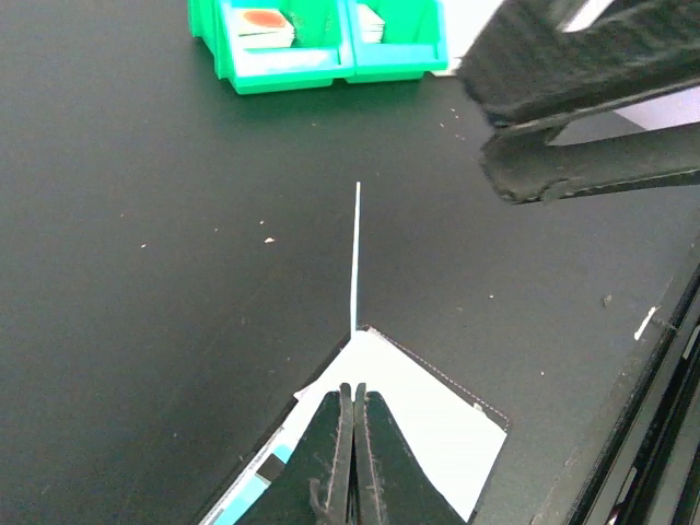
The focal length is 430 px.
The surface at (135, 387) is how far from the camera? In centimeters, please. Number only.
21.4
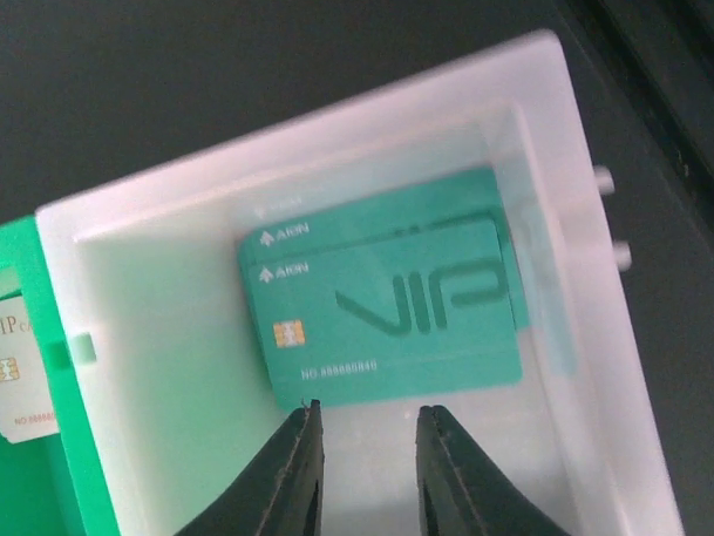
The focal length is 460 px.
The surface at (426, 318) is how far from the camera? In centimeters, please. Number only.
15.1
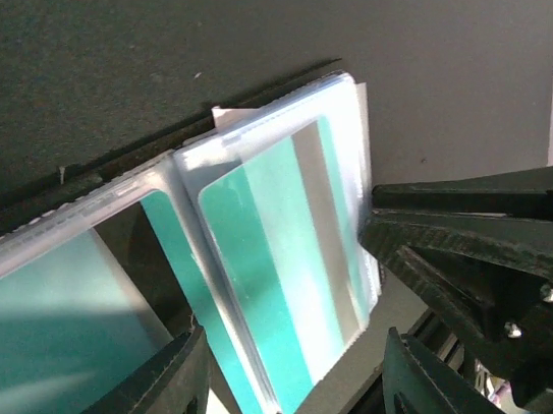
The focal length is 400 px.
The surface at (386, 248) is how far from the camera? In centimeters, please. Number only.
14.6
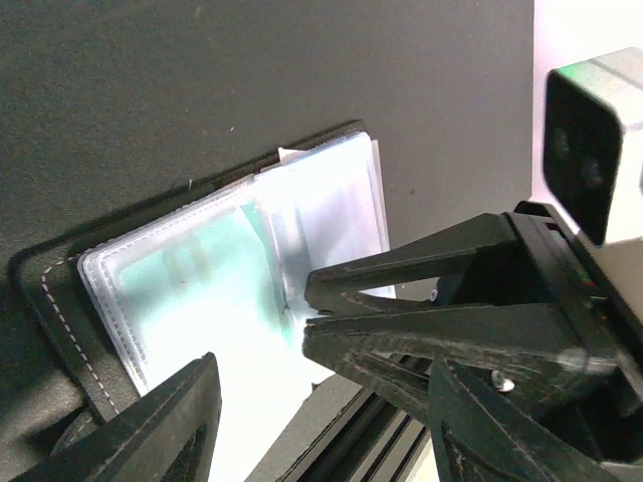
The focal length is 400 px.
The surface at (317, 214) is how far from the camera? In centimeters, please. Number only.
16.4
